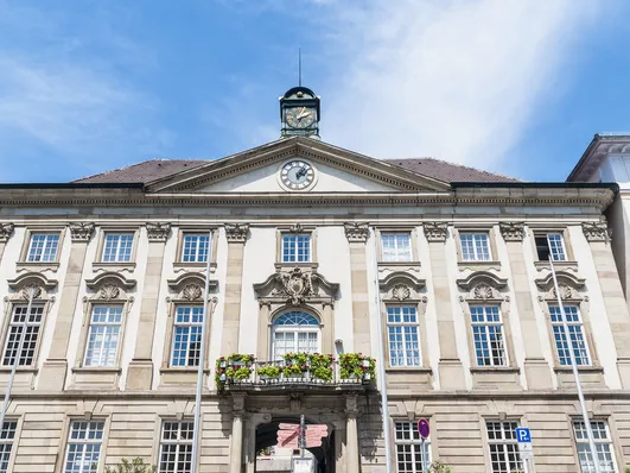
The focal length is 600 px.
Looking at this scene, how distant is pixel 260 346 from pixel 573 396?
1283 cm

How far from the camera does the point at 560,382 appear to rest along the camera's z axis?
974 inches

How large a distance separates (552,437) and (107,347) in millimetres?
18448

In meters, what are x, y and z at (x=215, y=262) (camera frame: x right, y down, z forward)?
(-4.53, 1.16, 27.11)

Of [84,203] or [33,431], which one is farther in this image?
[84,203]

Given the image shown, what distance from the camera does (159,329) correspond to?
2553 cm

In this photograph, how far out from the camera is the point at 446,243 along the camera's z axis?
91.6 feet

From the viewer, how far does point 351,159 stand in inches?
1146

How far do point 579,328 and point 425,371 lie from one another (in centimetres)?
715

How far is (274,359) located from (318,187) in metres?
8.73

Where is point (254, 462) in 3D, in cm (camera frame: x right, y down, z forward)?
(-236, 882, 2330)

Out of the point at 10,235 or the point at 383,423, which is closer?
the point at 383,423

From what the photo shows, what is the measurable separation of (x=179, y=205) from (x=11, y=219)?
7.97 m

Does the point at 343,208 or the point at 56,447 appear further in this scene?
the point at 343,208

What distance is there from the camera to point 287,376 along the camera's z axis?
77.2 feet

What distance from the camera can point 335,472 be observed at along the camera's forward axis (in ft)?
75.9

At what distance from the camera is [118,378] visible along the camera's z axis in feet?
80.3

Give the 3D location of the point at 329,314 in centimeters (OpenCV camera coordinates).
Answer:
(61, 336, 2593)

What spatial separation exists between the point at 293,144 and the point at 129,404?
1414 centimetres

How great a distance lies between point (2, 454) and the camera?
23.2 m

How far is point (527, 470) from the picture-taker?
75.7 feet
